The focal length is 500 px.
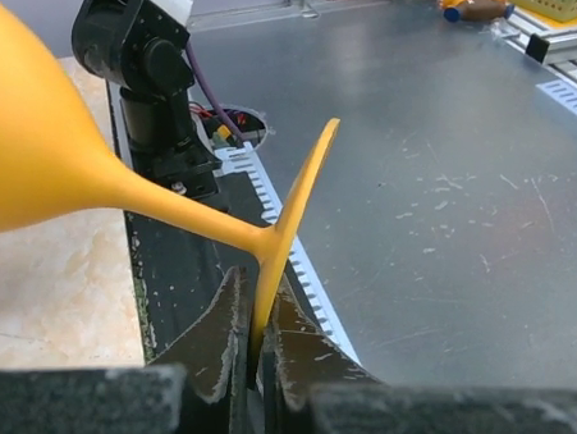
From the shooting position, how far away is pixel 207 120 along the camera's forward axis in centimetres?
52.2

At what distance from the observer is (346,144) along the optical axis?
499 millimetres

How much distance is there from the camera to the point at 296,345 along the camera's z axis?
0.296 feet

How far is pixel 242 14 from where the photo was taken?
2.370 feet

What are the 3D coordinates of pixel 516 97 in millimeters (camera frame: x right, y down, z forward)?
(249, -131, 565)

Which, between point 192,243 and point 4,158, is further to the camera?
point 192,243

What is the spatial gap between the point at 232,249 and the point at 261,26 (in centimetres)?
43.1

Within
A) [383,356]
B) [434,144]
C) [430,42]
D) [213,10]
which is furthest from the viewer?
[213,10]

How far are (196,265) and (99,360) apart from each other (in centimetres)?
9.9

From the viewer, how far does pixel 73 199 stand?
12.2cm

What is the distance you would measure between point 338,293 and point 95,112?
35.8cm

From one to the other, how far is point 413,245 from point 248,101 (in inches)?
10.24

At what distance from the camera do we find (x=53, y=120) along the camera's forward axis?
11.3cm

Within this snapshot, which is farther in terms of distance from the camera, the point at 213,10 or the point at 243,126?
the point at 213,10

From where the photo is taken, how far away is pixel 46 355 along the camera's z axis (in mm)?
327

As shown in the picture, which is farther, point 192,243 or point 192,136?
point 192,136

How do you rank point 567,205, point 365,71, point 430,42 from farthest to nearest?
point 430,42 → point 365,71 → point 567,205

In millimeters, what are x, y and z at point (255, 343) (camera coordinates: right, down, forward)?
(-6, 24, 93)

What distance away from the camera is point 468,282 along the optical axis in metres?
0.38

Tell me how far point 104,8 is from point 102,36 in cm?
2.7

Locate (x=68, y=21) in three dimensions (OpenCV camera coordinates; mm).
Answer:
(-306, -272, 672)

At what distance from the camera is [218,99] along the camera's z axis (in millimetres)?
562

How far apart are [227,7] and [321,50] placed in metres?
0.18
